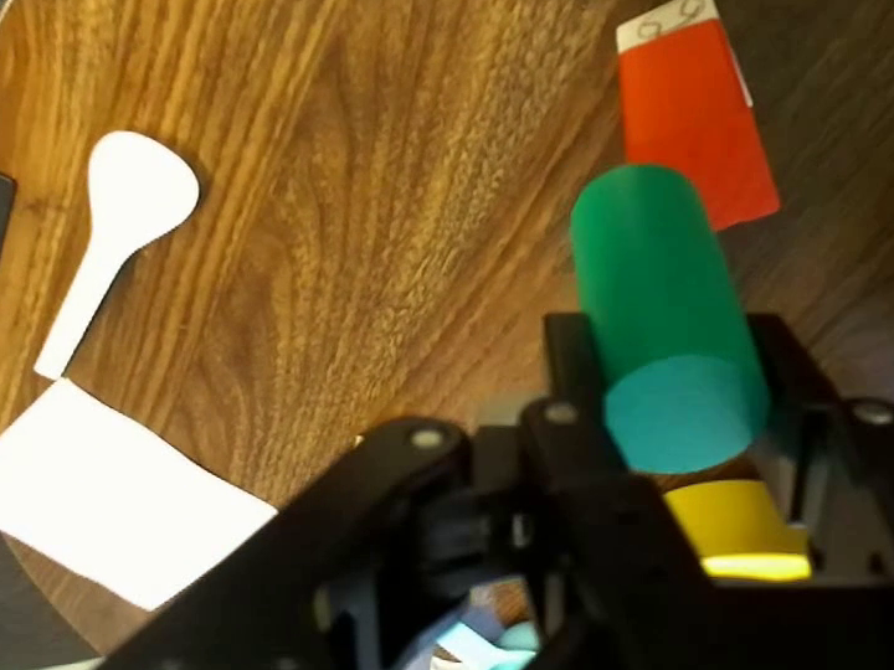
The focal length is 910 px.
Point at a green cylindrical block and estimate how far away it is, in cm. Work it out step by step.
Position in the image: (657, 297)
Endpoints: (594, 339), (736, 294)
Size in the image = √((736 - 594)² + (339 - 294)²) = 149 px
Real size ≈ 2.6 cm
Distance = focal length × real size / size in the image = 910 × 2.6 / 149 = 15.9 cm
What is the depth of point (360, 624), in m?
0.10
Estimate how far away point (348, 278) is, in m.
0.35
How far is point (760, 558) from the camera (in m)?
0.34
